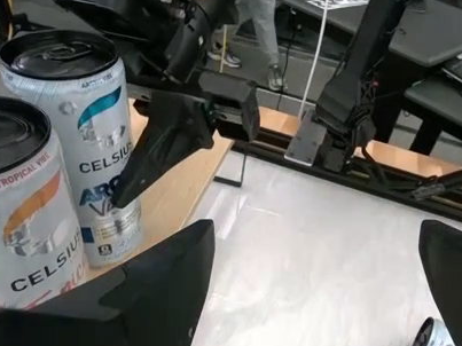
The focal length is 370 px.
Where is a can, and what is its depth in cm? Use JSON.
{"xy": [63, 70], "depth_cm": 17.5}
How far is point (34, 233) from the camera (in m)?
0.14
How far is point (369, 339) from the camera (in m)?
0.42
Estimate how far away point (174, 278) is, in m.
0.08
